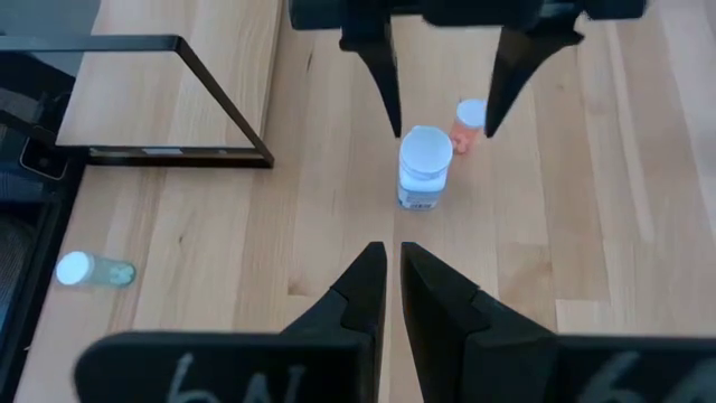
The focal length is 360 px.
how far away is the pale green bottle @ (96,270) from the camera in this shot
293 mm
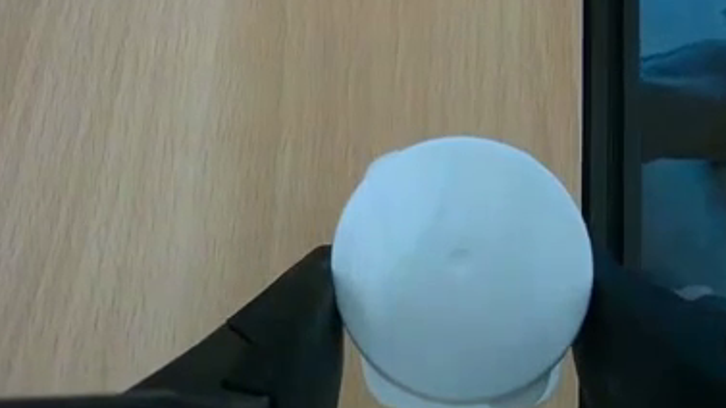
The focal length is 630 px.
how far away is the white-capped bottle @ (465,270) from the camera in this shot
92 mm
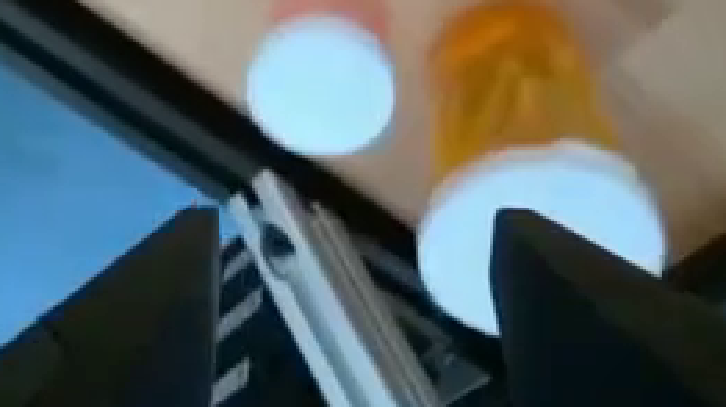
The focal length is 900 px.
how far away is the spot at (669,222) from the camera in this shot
255 mm
